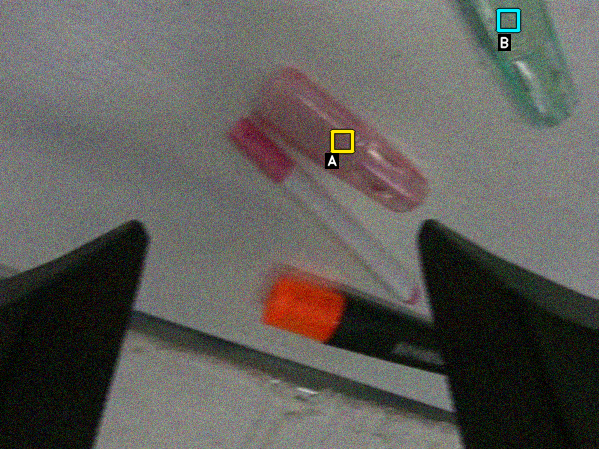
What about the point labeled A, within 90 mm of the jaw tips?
yes

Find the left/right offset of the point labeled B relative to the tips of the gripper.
91 mm right

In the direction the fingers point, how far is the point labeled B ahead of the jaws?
approximately 88 mm

